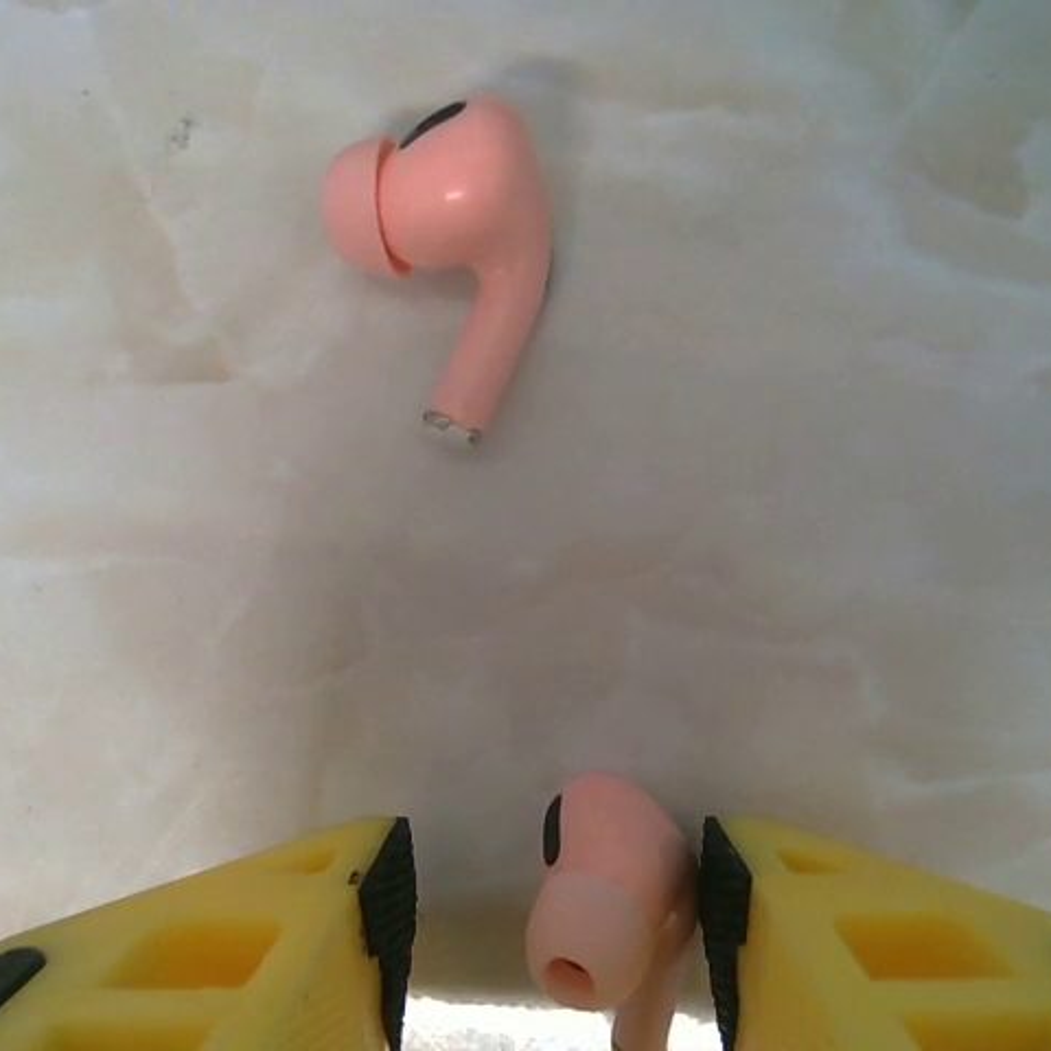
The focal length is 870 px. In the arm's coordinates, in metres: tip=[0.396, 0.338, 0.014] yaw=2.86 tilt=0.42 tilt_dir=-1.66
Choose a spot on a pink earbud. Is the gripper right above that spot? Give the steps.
Pink earbud: pixel (609, 931)
Going straight down, the gripper lands at: (560, 860)
Error right in the picture ≈ 0.005 m
Error up in the picture ≈ -0.003 m
Picture right, in the arm's axes = (cos(yaw), sin(yaw)) = (cos(2.86), sin(2.86)) = (-0.961, 0.278)
Picture up, in the arm's axes = (-sin(yaw), cos(yaw)) = (-0.278, -0.961)
Move = error right · picture right + error up · picture up = 0.005 · (-0.961, 0.278) + (-0.003) · (-0.278, -0.961) = (-0.004, 0.004) m
Target = tip + move = (0.396, 0.338) + (-0.004, 0.004) = (0.392, 0.342) m
Distance to move = √((-0.004)² + 0.004²) = 0.006 m
Lined up (within 0.02 m)? 0.006 < 0.02, so yes
